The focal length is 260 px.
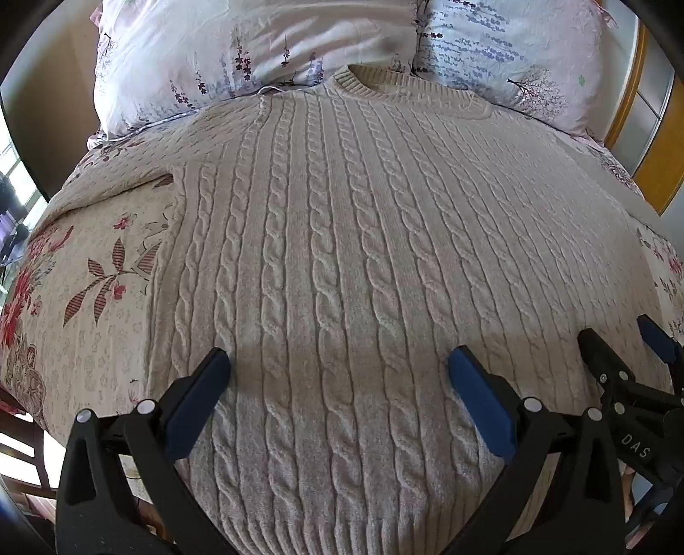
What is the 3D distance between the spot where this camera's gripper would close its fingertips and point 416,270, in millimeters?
56

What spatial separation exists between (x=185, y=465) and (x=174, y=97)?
40.9 centimetres

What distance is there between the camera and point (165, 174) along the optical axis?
0.200m

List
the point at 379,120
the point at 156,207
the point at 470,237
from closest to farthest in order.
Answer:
the point at 470,237 < the point at 156,207 < the point at 379,120

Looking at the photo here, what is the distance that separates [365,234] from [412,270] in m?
0.033

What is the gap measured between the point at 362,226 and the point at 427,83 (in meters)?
0.300

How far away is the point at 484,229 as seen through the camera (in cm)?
14.9

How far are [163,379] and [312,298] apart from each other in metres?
0.087

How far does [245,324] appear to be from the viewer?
117 millimetres

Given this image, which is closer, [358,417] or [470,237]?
[358,417]

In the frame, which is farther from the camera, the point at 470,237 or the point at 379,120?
the point at 379,120

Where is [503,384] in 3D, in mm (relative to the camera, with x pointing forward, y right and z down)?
(74, 57, 37)

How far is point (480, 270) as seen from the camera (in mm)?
132

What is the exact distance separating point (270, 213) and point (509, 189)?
0.607ft

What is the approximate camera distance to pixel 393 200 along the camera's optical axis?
0.159m

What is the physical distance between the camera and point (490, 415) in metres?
0.069

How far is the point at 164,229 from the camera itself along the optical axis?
0.526 feet

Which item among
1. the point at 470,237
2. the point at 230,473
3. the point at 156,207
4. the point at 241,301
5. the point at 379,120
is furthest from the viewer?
the point at 379,120

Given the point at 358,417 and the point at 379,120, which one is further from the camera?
the point at 379,120

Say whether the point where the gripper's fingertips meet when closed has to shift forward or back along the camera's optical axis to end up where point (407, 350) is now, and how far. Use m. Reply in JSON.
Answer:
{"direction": "back", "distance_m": 0.020}

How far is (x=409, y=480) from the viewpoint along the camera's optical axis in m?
0.080

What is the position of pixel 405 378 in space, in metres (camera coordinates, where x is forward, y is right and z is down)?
(0.104, 0.028, 0.043)

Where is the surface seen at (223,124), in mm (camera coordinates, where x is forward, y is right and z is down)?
(232, -128, -171)

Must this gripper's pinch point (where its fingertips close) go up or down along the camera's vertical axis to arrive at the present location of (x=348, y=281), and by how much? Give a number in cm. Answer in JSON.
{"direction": "up", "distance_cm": 3.4}

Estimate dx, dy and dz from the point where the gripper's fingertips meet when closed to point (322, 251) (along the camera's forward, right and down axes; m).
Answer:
(0.007, -0.009, -0.049)

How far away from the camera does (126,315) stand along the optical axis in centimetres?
12.3

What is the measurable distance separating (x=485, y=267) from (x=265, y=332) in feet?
0.404
